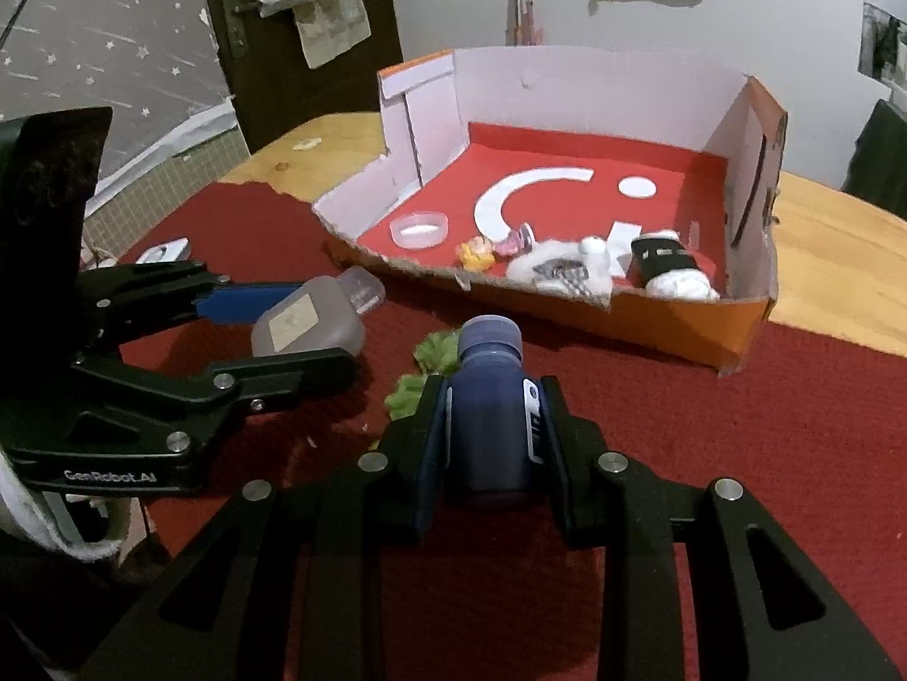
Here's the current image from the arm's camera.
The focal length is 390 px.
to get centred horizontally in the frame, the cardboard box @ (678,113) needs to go left.
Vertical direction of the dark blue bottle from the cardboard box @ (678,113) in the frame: down
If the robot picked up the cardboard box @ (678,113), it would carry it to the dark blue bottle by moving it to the left in the frame.
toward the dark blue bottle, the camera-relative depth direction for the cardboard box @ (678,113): closer
